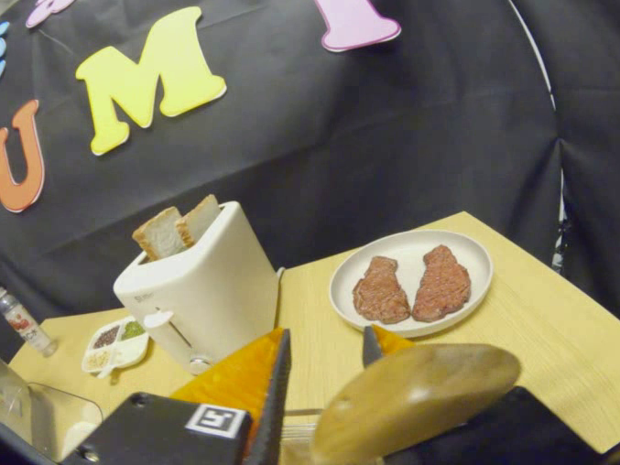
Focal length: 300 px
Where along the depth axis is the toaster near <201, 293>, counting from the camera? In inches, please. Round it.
Estimated at 10 inches.
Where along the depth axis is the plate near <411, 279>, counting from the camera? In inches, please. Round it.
Estimated at 13 inches.
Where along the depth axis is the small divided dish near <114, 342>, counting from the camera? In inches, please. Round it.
Estimated at 15 inches.
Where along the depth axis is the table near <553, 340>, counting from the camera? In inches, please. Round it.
Estimated at 7 inches.
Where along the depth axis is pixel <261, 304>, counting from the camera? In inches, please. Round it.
Estimated at 13 inches.
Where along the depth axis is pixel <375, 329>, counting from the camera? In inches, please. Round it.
Estimated at 5 inches.
